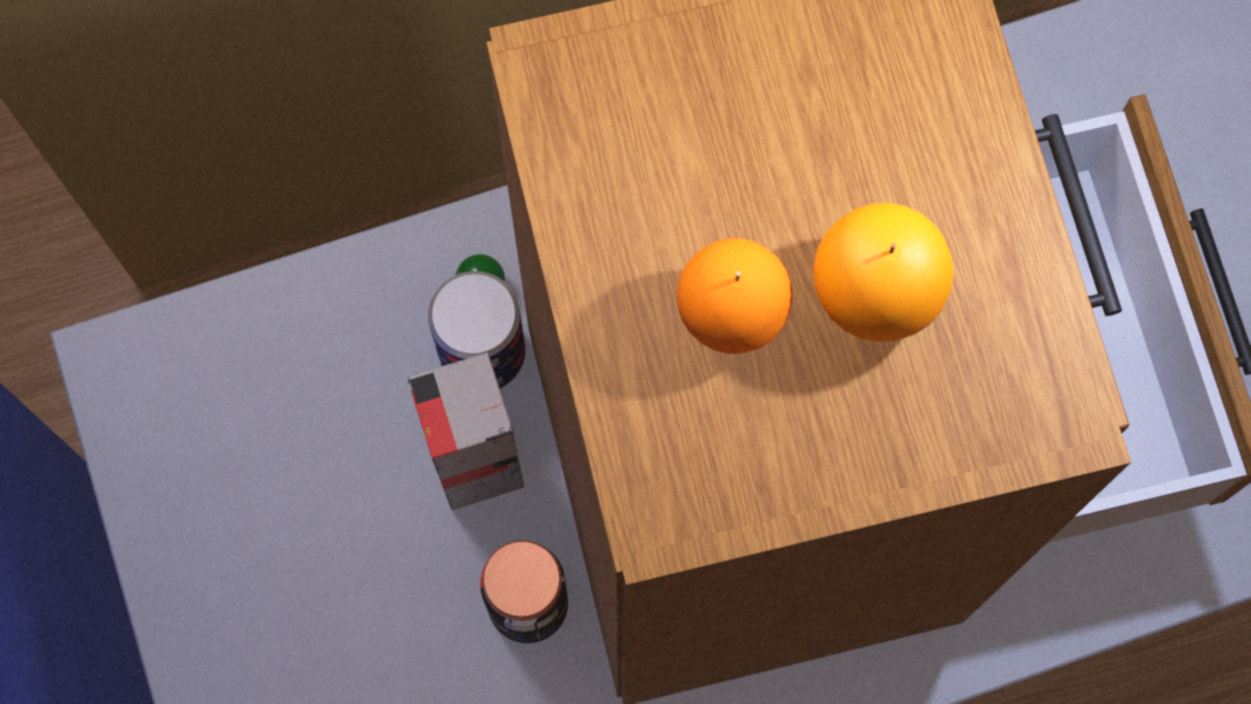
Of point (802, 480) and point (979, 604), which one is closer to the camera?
point (802, 480)

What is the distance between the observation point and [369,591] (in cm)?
167.8

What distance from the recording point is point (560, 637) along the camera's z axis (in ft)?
5.471

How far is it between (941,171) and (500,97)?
0.846 ft

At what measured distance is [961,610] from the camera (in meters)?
1.587

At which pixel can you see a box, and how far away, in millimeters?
(467, 431), 1523 millimeters

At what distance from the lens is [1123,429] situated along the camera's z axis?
1.154m

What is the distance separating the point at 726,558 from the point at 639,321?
143 mm

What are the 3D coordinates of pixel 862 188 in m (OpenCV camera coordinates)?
(0.136, -0.094, 1.168)

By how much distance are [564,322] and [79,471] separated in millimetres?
1081

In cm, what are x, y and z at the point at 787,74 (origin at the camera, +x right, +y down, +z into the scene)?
(9.5, -16.2, 118.8)

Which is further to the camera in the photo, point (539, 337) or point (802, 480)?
point (539, 337)

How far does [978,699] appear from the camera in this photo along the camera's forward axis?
2.383m

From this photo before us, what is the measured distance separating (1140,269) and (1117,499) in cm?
20.2

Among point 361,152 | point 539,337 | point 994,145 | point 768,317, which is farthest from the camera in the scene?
point 361,152

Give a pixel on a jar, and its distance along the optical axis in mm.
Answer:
(524, 591), 1557 mm

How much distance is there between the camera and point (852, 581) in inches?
50.96

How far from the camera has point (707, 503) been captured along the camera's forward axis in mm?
1116

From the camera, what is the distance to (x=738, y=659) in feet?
5.057
